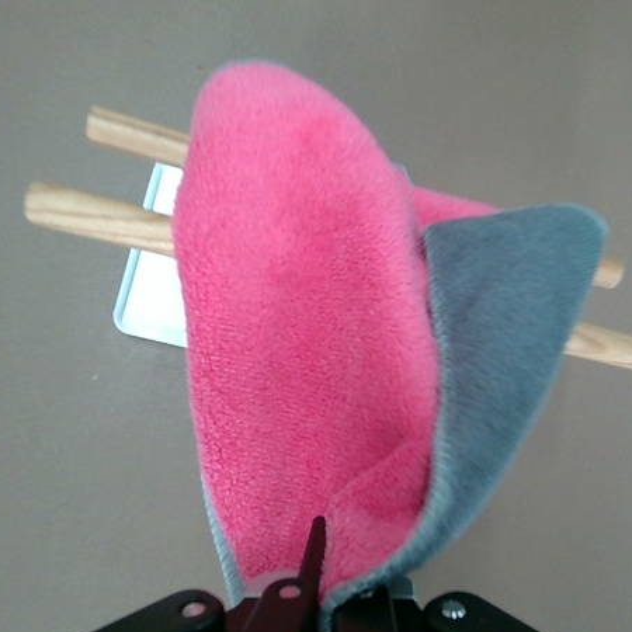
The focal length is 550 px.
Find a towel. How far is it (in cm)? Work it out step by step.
Location: (298, 325)
Opposite edges: (222, 569), (404, 177)
Span in the image = sqrt((404 - 222)^2 + (569 - 177)^2) = 432 px
Real span: about 12.9 cm
Distance from the camera = focal length * real span / span in the image = 550 * 12.9 / 432 = 16.4 cm
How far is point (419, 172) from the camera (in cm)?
33.5
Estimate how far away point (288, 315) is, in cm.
16.7
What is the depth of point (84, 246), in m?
0.299
